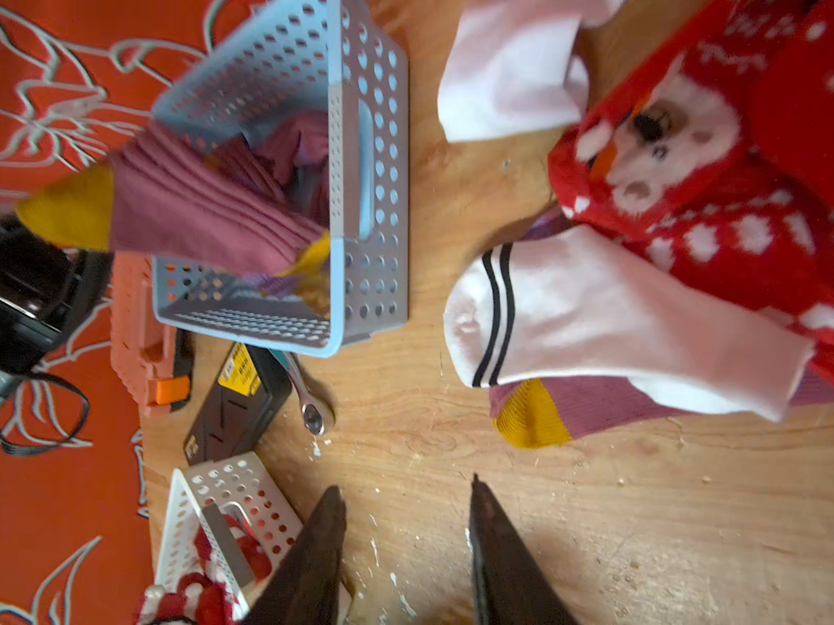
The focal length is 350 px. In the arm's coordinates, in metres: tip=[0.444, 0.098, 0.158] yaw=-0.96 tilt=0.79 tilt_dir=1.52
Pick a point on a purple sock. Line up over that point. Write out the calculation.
Purple sock: pixel (530, 414)
Spot straight below the gripper: (556, 398)
Offset right in the picture ≈ -0.015 m
Offset up in the picture ≈ -0.010 m
Picture right, in the arm's axes = (cos(yaw), sin(yaw)) = (cos(-0.96), sin(-0.96)) = (0.574, -0.819)
Picture up, in the arm's axes = (-sin(yaw), cos(yaw)) = (0.819, 0.574)
Move = offset right × picture right + offset up × picture up = -0.015 × (0.574, -0.819) + (-0.010) × (0.819, 0.574) = (-0.017, 0.007) m
Goal = tip + move = (0.444, 0.098) + (-0.017, 0.007) = (0.427, 0.105) m
Length of the move = √((-0.017)² + 0.007²) = 0.018 m
Lined up already (within 0.02 m)? 0.018 < 0.02, so yes
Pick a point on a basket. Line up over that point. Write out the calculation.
Basket: pixel (368, 303)
Spot straight below the gripper: (556, 398)
Offset right in the picture ≈ -0.102 m
Offset up in the picture ≈ 0.049 m
Picture right, in the arm's axes = (cos(yaw), sin(yaw)) = (cos(-0.96), sin(-0.96)) = (0.574, -0.819)
Picture up, in the arm's axes = (-sin(yaw), cos(yaw)) = (0.819, 0.574)
Move = offset right × picture right + offset up × picture up = -0.102 × (0.574, -0.819) + 0.049 × (0.819, 0.574) = (-0.018, 0.112) m
Goal = tip + move = (0.444, 0.098) + (-0.018, 0.112) = (0.426, 0.210) m
Length of the move = √((-0.018)² + 0.112²) = 0.113 m
Lined up already (within 0.02 m)? 0.113 ≥ 0.02, so no
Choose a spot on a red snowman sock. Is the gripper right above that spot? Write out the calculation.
Red snowman sock: pixel (703, 162)
Spot straight below the gripper: (556, 398)
Offset right in the picture ≈ 0.062 m
Offset up in the picture ≈ 0.102 m
Picture right, in the arm's axes = (cos(yaw), sin(yaw)) = (cos(-0.96), sin(-0.96)) = (0.574, -0.819)
Picture up, in the arm's axes = (-sin(yaw), cos(yaw)) = (0.819, 0.574)
Move = offset right × picture right + offset up × picture up = 0.062 × (0.574, -0.819) + 0.102 × (0.819, 0.574) = (0.119, 0.008) m
Goal = tip + move = (0.444, 0.098) + (0.119, 0.008) = (0.563, 0.106) m
Length of the move = √(0.119² + 0.008²) = 0.119 m
Lined up (within 0.02 m)? 0.119 ≥ 0.02, so no
